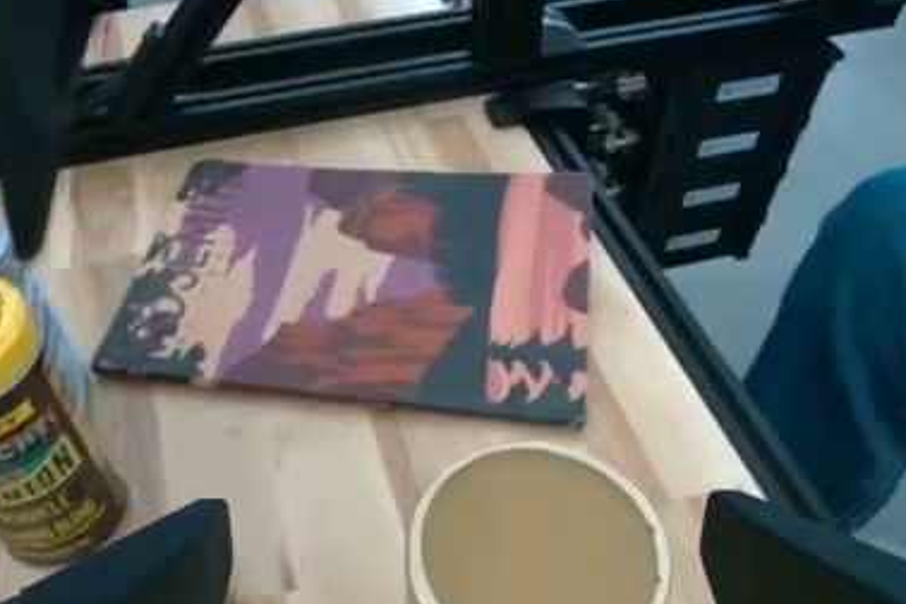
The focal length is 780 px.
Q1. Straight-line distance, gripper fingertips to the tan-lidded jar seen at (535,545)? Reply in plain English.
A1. About 0.073 metres from the tan-lidded jar seen at (535,545).

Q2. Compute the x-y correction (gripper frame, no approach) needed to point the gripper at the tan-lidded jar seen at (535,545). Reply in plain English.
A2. Aligning the claw with the tan-lidded jar seen at (535,545) in the gripper frame takes 0.020 metres to the right and 0.037 metres down.

